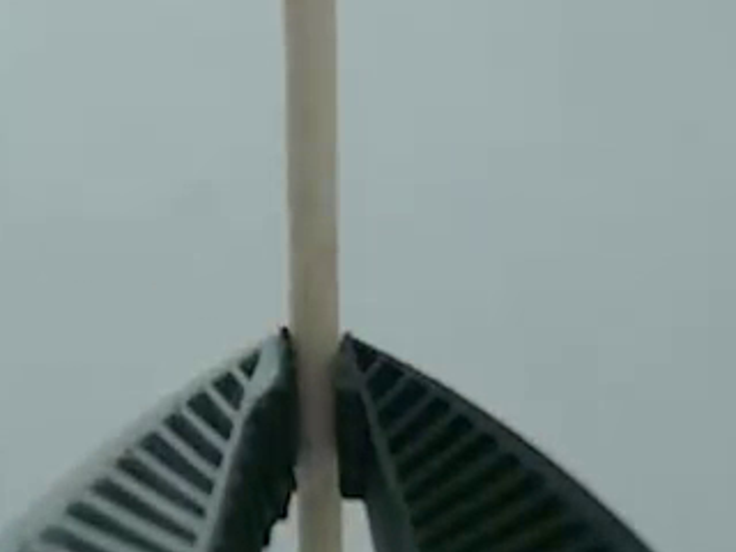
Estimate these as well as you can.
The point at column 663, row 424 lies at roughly 48 cm from the camera.
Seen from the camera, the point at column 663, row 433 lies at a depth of 48 cm.
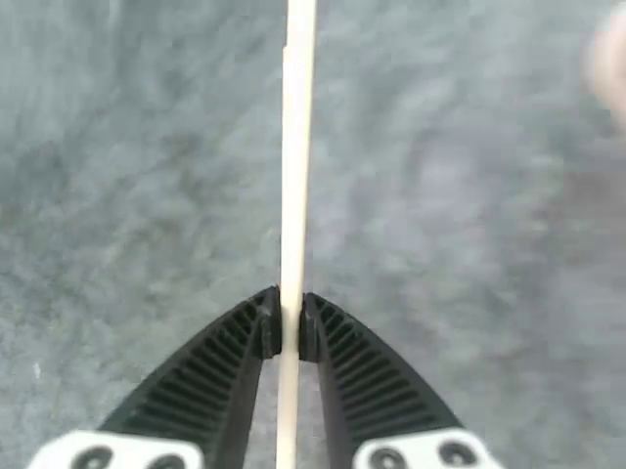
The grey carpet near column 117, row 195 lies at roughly 15 cm from the camera.
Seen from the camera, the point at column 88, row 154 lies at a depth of 15 cm.
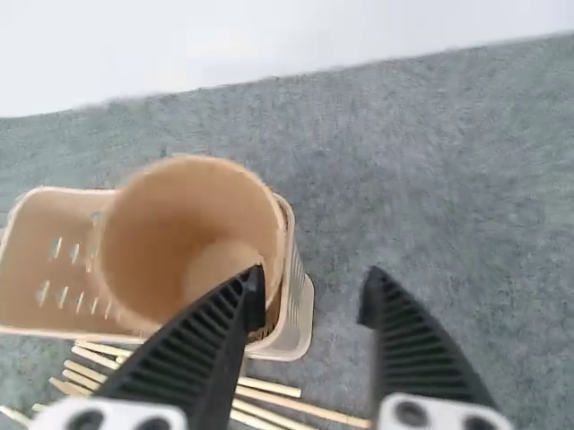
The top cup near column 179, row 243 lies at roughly 22 cm from the camera.
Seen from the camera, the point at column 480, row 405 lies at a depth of 8 cm.
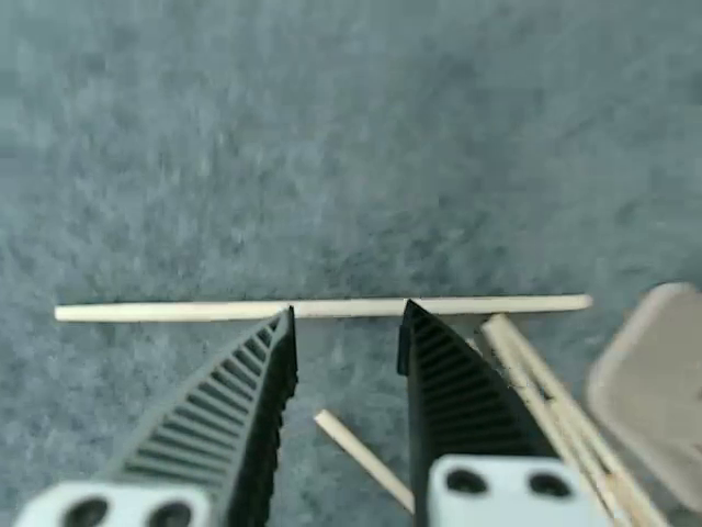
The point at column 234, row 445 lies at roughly 9 cm from the camera.
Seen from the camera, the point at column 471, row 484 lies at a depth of 8 cm.
